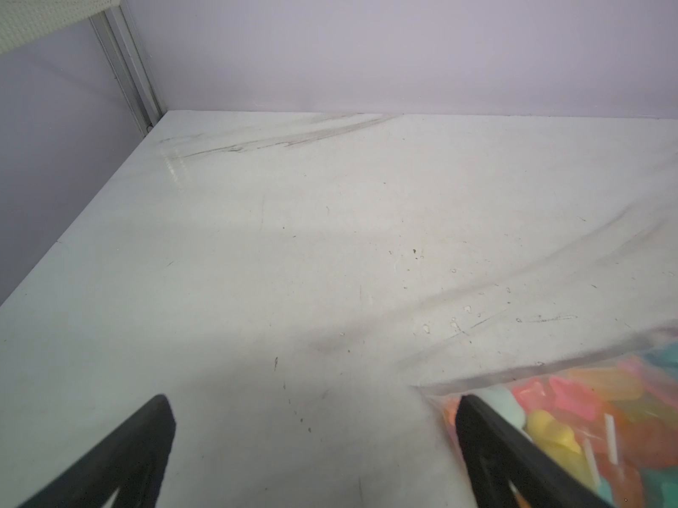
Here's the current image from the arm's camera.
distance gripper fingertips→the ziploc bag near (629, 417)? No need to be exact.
0.15 m
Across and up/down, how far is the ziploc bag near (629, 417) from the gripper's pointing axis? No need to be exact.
right: 0.14 m; down: 0.04 m
